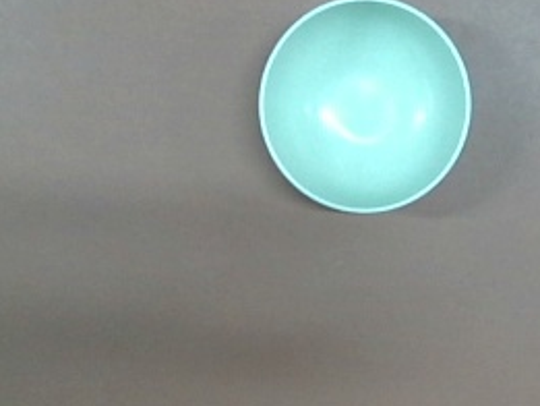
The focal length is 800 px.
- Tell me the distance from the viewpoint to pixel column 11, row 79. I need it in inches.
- Approximately 24.2 inches.
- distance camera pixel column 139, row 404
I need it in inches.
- 24.8 inches, roughly.
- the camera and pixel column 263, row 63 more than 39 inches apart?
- no
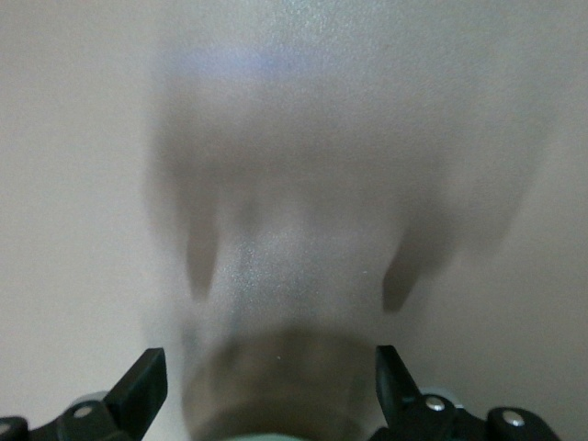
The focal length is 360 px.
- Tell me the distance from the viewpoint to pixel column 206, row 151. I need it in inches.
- Approximately 5.8 inches.
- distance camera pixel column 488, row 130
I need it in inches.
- 5.4 inches, roughly.
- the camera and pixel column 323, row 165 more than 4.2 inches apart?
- yes
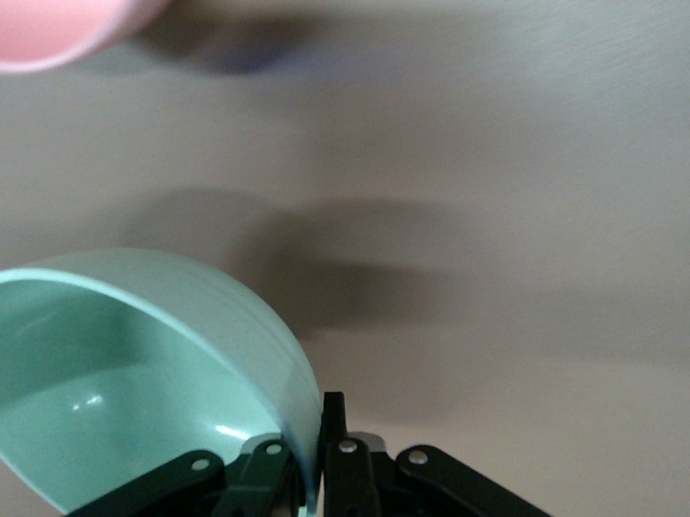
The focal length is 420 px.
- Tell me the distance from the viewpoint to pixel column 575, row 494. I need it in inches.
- Approximately 9.8 inches.
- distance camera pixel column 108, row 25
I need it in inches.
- 5.0 inches, roughly.
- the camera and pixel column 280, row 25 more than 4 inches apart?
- yes
